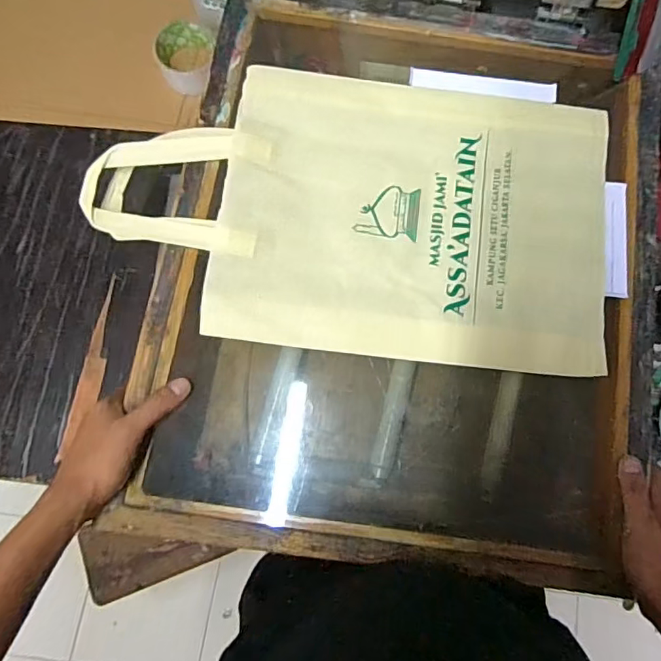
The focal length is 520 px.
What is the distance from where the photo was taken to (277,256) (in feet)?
1.719

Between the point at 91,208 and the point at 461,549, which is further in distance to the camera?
the point at 91,208

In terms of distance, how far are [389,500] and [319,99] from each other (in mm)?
444

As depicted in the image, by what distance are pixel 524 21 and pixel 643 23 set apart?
12.8 centimetres

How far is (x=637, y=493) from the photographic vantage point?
0.444 meters

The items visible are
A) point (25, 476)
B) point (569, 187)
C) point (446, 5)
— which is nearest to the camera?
point (569, 187)

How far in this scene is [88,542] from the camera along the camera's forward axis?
126.9 centimetres

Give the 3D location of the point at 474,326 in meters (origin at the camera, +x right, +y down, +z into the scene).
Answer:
(0.145, -0.004, 0.504)

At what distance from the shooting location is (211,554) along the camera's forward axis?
1.281 meters

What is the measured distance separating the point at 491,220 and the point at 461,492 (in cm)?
30.6

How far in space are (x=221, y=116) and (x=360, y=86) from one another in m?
0.155

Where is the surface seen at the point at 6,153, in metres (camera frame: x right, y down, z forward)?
(-0.440, -0.247, 0.765)

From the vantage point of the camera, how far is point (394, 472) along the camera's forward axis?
583mm

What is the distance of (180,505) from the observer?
49.8 centimetres

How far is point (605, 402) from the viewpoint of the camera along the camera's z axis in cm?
50.6

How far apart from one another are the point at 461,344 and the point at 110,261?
1.534 ft

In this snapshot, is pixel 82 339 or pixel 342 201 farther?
pixel 82 339

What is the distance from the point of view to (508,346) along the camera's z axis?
0.496 meters

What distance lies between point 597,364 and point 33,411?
0.647 meters

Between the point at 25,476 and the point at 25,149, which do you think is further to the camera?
the point at 25,149

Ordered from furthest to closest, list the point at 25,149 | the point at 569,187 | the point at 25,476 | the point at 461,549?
the point at 25,149, the point at 25,476, the point at 569,187, the point at 461,549

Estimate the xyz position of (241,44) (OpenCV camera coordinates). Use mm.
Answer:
(-97, -322, 585)

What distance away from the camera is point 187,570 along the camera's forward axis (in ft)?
4.241
